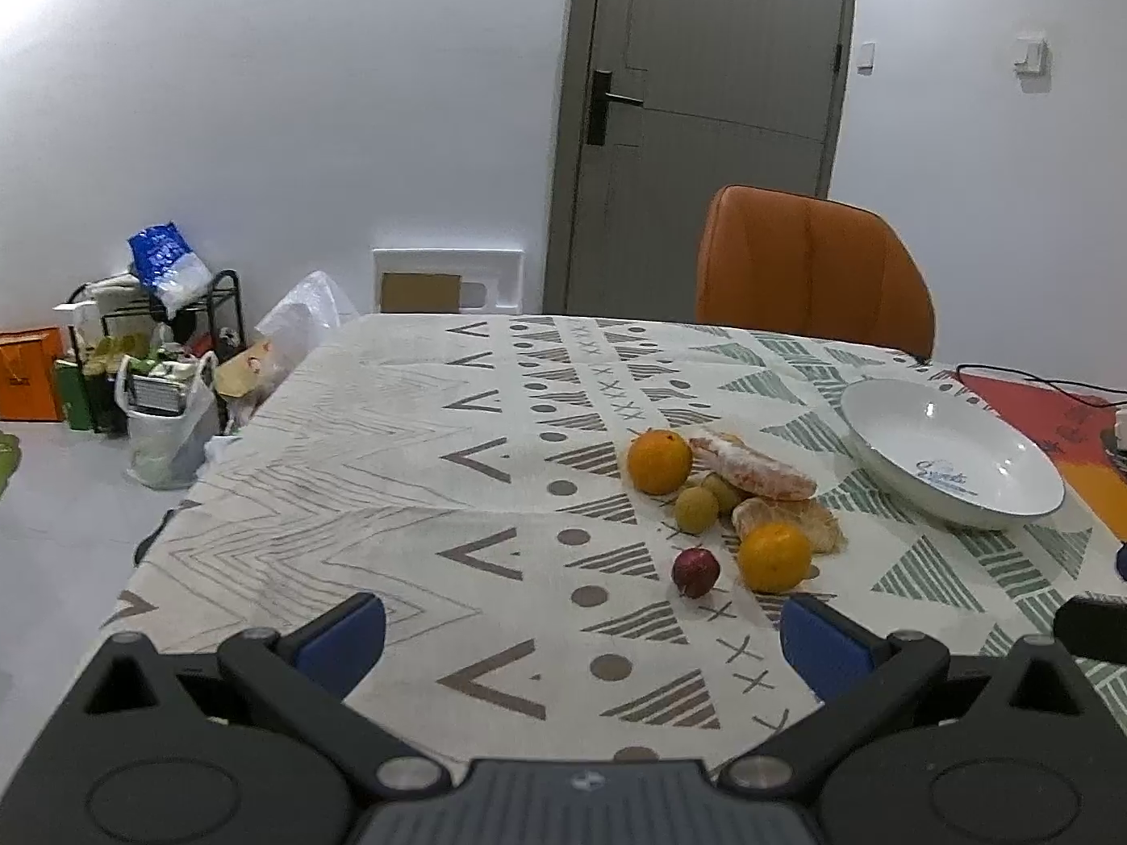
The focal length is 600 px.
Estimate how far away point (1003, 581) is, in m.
0.321
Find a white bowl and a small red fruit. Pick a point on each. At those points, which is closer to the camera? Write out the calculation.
White bowl: pixel (938, 450), depth ≈ 46.0 cm
Small red fruit: pixel (696, 570), depth ≈ 29.2 cm
Comparison: 29.2 < 46.0
Answer: small red fruit
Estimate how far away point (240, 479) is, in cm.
33.6
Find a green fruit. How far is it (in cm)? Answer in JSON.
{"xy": [696, 504], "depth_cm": 34.1}
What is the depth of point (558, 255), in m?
1.778
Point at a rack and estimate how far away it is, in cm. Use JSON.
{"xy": [226, 286], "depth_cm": 162.8}
